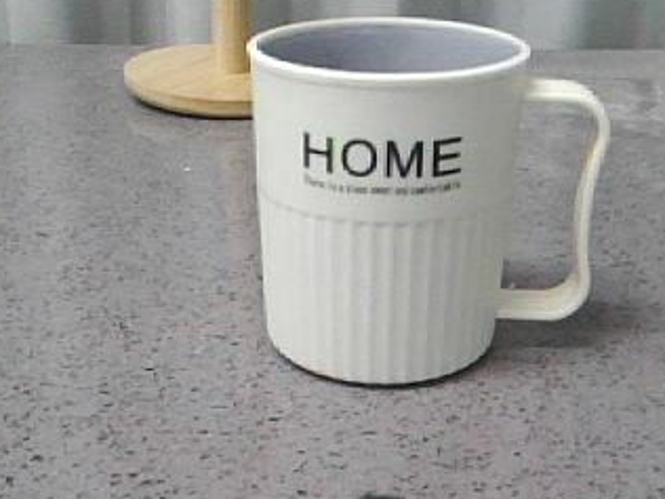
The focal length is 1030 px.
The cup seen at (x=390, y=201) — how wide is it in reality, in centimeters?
10.3 centimeters
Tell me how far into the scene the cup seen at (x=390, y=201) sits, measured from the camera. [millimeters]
289 millimeters
